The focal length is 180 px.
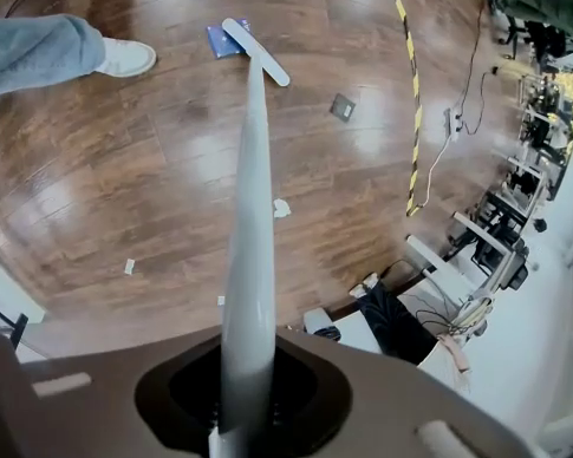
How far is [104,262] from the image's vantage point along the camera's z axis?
20.44 inches

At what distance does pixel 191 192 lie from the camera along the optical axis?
0.547 m

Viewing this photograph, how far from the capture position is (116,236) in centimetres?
49.6

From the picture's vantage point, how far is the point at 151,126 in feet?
1.262

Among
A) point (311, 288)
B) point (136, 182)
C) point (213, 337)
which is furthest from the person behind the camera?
point (311, 288)

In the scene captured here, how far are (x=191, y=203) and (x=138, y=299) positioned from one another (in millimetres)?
652

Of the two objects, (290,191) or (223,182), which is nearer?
(223,182)

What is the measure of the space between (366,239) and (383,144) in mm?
573

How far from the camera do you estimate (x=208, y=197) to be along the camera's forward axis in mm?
583

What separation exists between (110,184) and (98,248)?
30.8 cm

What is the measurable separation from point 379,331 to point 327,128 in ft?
4.806

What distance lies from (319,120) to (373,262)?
3.745 ft

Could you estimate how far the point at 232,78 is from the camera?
0.409m

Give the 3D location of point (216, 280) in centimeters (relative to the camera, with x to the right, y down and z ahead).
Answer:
(-34.6, 26.1, 82.9)

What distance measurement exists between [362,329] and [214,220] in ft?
5.247

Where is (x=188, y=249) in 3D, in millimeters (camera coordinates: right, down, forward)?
(-404, 86, 664)

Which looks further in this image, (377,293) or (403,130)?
(377,293)

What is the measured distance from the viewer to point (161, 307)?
793 millimetres

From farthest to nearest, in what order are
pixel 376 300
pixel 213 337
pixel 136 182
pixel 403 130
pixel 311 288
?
pixel 376 300, pixel 311 288, pixel 403 130, pixel 136 182, pixel 213 337

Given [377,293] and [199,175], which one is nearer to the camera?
[199,175]

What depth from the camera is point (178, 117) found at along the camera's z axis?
40.7 cm

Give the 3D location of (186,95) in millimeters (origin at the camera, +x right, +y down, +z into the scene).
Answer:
(-262, -384, 382)

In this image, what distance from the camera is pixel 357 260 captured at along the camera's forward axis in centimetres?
122.3
